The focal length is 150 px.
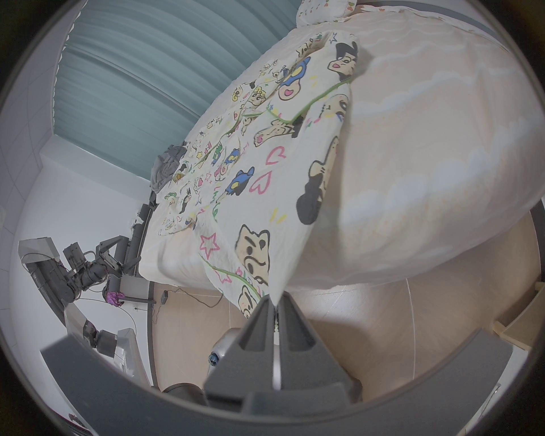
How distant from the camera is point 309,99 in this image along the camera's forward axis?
115 mm

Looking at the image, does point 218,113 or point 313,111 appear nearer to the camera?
point 313,111

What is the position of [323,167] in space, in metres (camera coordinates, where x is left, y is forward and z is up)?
(-0.030, 0.080, 0.029)

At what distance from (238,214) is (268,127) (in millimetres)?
104

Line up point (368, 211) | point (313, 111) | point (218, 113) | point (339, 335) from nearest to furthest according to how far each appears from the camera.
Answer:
point (368, 211) < point (313, 111) < point (339, 335) < point (218, 113)

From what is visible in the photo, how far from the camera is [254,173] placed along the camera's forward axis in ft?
0.435

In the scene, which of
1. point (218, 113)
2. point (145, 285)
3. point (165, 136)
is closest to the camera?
point (218, 113)

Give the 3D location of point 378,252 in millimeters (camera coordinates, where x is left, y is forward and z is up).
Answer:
(-79, 93, -26)

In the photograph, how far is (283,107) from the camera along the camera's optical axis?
135mm

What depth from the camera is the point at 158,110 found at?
3.934 feet

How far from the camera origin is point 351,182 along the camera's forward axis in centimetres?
8.7

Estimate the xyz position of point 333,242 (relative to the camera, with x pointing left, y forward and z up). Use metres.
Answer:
(-0.043, 0.098, -0.017)

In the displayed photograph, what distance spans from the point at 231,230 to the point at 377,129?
5.48 inches

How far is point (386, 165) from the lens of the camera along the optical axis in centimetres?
7.5

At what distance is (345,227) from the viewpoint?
90 mm

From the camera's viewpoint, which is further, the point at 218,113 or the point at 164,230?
the point at 218,113

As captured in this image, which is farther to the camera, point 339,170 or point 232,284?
point 232,284

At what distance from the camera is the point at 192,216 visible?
0.256 m

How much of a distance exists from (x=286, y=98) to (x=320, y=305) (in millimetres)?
547

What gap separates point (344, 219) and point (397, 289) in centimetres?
43.6

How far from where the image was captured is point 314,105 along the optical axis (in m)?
0.112

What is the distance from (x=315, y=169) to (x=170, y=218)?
0.457 meters

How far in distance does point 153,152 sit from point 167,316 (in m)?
2.240
